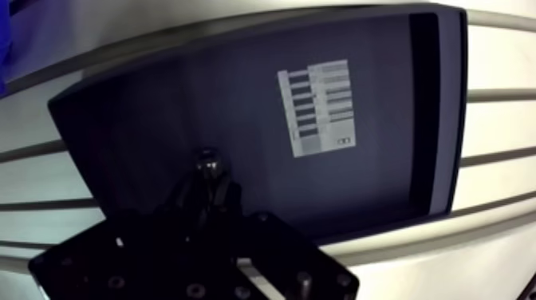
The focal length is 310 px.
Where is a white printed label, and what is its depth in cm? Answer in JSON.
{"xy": [315, 88], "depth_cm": 15.1}
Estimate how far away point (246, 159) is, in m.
0.173
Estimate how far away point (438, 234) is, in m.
0.221
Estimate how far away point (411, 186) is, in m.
0.181
